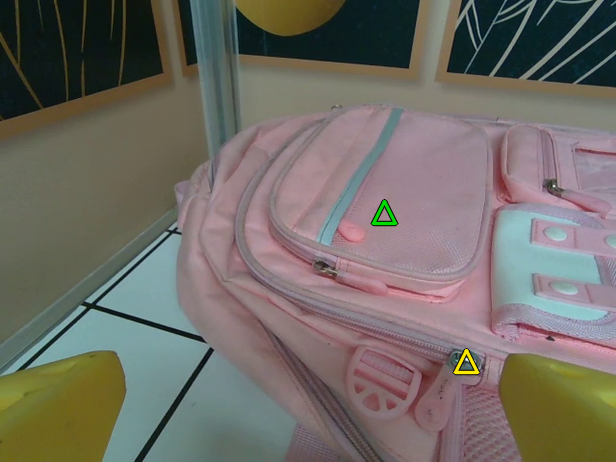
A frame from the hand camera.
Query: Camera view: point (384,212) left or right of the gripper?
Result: right
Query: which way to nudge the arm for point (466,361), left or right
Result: right
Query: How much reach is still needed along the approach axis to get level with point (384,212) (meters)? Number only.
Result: 0.168
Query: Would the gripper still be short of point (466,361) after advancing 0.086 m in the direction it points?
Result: No.
